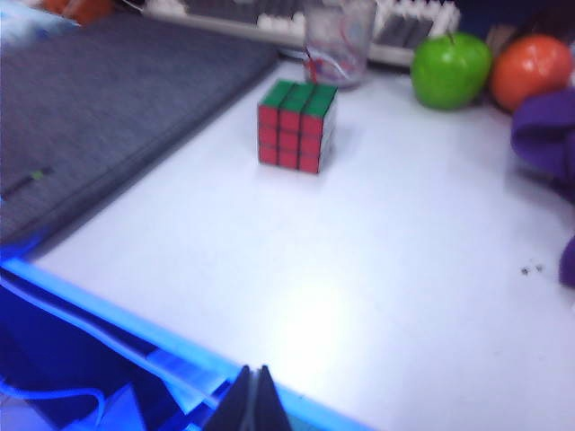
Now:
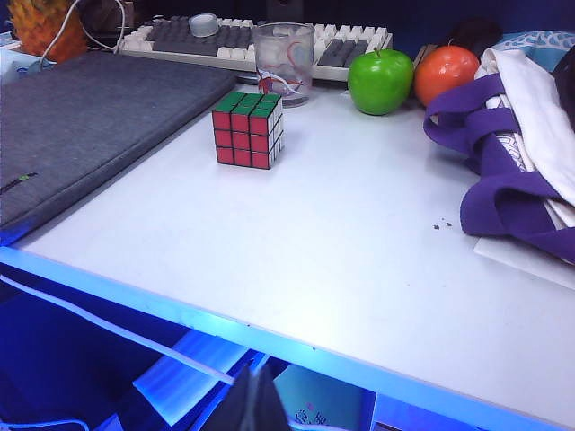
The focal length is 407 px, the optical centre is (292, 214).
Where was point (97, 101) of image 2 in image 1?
[123, 76]
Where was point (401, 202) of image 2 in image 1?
[478, 232]
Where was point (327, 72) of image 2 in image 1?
[385, 53]
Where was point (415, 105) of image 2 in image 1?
[487, 101]
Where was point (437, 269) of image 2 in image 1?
[530, 333]
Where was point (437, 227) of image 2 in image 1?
[524, 272]
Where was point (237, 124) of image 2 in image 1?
[286, 121]
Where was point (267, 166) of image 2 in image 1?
[316, 170]
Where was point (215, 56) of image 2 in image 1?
[255, 24]
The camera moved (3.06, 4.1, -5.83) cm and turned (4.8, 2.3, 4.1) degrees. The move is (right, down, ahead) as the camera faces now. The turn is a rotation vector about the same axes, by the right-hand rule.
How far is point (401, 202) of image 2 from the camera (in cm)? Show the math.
In image 1: (478, 232)
Lens distortion: small
With the camera's turn undone = (478, 232) rotated by (-4.8, -2.3, -4.1) degrees = (462, 253)
Parallax in x = 462 - 401 = 61 px
Pixels from centre = 462 - 292 = 170 px
Depth = (focal length * move right - pixels from centre * move ahead) / parallax = (407 * 3.06 - 170 * (-5.83)) / 61 = (1245.42 - (-991.1)) / 61 = 2236.52 / 61 = 36.7 cm
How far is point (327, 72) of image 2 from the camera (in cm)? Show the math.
In image 1: (385, 53)
Lens distortion: small
With the camera's turn undone = (385, 53) rotated by (-4.8, -2.3, -4.1) degrees = (355, 87)
Parallax in x = 355 - 327 = 28 px
Pixels from centre = 355 - 292 = 63 px
Depth = (focal length * move right - pixels from centre * move ahead) / parallax = (407 * 3.06 - 63 * (-5.83)) / 28 = (1245.42 - (-367.29)) / 28 = 1612.71 / 28 = 57.6 cm
